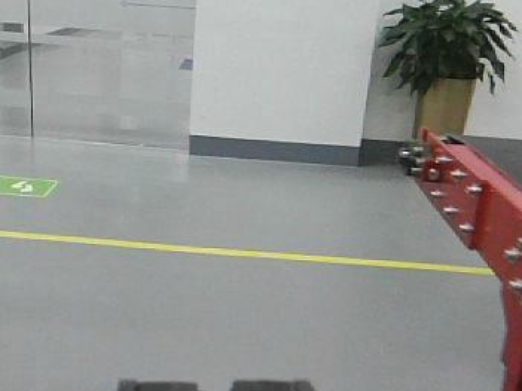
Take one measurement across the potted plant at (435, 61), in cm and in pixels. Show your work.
Real size ~ 57.2 cm
Edges: (396, 52), (503, 78)
Apparent size = sqrt((503 - 396)**2 + (78 - 52)**2) = 110 px
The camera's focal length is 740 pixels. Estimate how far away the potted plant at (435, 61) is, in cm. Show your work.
Distance from the camera = focal length * real size / apparent size = 740 * 57.2 / 110 = 384.8 cm
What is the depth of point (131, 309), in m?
2.222
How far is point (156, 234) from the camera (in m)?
2.854
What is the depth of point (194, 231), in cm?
289.9
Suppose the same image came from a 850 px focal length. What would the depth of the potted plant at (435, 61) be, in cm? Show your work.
Distance from the camera = focal length * real size / apparent size = 850 * 57.2 / 110 = 442.0 cm
